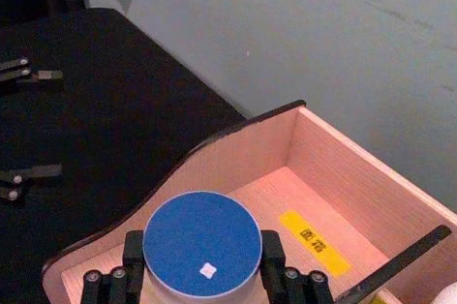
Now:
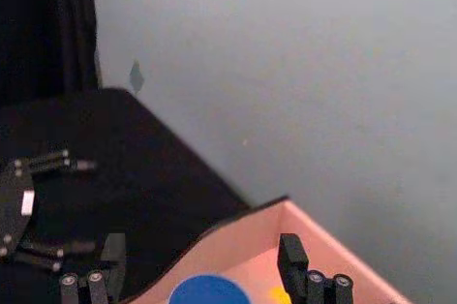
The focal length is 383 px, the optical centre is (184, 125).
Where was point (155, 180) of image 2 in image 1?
[146, 103]
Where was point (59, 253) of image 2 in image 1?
[16, 179]
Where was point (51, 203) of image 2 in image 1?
[27, 130]
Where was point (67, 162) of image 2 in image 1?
[26, 72]
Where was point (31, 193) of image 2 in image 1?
out of view
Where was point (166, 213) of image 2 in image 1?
[158, 137]
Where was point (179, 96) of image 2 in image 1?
[171, 8]
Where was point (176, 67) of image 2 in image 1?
out of view
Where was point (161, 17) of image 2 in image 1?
out of view
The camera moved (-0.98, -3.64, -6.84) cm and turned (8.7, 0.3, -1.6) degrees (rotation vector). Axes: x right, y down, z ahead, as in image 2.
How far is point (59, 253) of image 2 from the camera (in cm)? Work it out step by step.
In image 1: (16, 179)
Lens distortion: small
Without the rotation = (16, 179) rotated by (-8.7, -0.3, 1.6) degrees = (6, 235)
Parallax in x = 6 − 59 = -53 px
Pixels from centre = 6 − 184 = -178 px
Depth = (focal length × move right − pixels from centre × move ahead) ÷ parallax = (383 × (-0.98) − (-178) × (-6.84)) ÷ (-53) = (-375.34 − 1217.52) ÷ (-53) = -1592.86 ÷ (-53) = 30.1 cm
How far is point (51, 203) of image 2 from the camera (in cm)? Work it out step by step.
In image 1: (27, 130)
Lens distortion: small
Without the rotation = (27, 130) rotated by (-8.7, -0.3, 1.6) degrees = (22, 184)
Parallax in x = 22 − 51 = -29 px
Pixels from centre = 22 − 184 = -162 px
Depth = (focal length × move right − pixels from centre × move ahead) ÷ parallax = (383 × (-0.98) − (-162) × (-6.84)) ÷ (-29) = (-375.34 − 1108.08) ÷ (-29) = -1483.42 ÷ (-29) = 51.2 cm
